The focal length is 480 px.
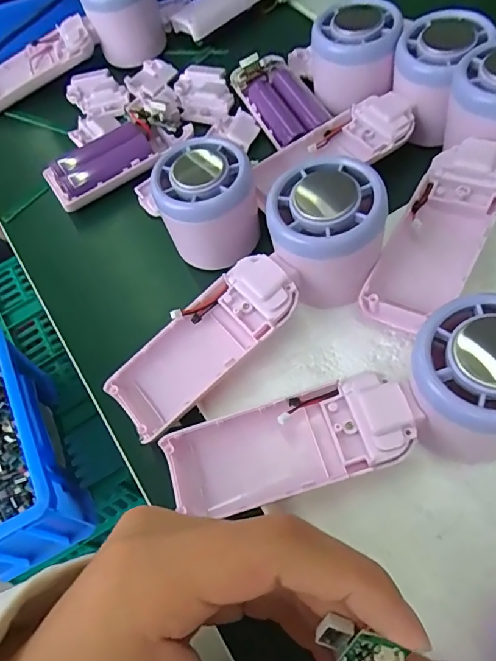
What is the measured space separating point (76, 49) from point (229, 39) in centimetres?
12.4

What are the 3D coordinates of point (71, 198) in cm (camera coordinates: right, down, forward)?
(-11.8, -8.7, 33.3)

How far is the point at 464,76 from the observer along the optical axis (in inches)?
10.31

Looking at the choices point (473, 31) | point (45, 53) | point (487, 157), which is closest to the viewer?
point (487, 157)

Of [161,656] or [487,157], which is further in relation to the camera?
[487,157]

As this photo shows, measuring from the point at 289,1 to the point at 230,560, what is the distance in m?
0.459

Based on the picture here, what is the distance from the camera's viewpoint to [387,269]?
0.810ft

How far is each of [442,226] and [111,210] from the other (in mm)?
224

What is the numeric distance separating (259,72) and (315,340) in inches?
8.57

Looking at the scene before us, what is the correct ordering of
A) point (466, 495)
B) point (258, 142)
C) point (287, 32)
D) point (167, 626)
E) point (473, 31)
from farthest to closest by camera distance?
point (287, 32) > point (258, 142) > point (473, 31) > point (466, 495) > point (167, 626)

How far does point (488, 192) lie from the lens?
0.249 meters

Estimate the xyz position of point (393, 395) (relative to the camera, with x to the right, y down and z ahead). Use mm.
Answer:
(60, 28, 198)

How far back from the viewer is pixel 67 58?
398 millimetres

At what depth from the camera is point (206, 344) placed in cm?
26.0

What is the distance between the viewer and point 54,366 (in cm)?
70.1

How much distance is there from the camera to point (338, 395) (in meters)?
0.213

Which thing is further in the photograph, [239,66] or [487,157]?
[239,66]

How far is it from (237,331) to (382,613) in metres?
0.165

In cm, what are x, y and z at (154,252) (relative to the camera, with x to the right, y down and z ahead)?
(-7.3, -6.0, 38.3)

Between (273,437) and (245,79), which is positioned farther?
(245,79)

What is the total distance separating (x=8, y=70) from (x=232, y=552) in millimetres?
442

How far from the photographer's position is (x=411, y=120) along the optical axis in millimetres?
302

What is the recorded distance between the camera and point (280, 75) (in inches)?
14.02
